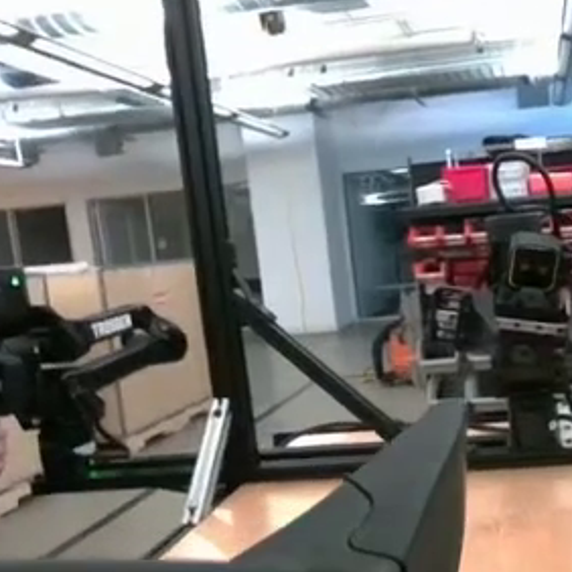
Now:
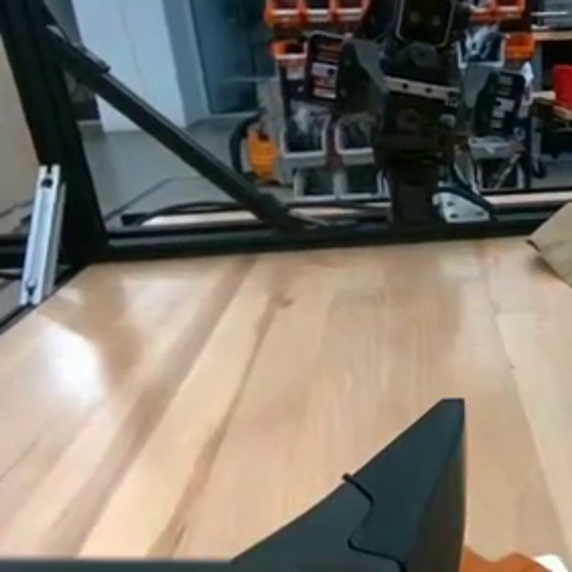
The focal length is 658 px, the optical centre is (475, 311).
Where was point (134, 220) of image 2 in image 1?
[283, 439]
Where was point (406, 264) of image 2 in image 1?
[523, 491]
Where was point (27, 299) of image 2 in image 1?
[188, 518]
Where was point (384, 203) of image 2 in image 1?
[505, 424]
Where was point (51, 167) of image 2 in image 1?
[222, 400]
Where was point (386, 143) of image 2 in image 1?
[503, 374]
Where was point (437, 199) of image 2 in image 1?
[553, 425]
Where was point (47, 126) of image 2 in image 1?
[223, 367]
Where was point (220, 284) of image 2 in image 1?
hidden
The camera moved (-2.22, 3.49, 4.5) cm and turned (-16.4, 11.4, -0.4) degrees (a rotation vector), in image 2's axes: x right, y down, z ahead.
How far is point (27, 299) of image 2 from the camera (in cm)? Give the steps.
Match in image 1: (188, 518)
Lens distortion: too large to triangulate
Estimated depth ~ 61.5 cm
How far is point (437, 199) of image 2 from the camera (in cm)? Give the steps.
Match in image 1: (553, 425)
Lens distortion: small
Without the rotation = (553, 425) rotated by (16.4, -11.4, 0.4) degrees = (420, 235)
Shift in y = 235 - 199 = 36 px
Pixels from centre = 235 - 311 = -76 px
Depth = (focal length * move down - pixels from centre * move ahead) / shift = (658 * 3.49 - (-76) * 4.5) / 36 = (2296.42 - (-342)) / 36 = 2638.42 / 36 = 73.3 cm
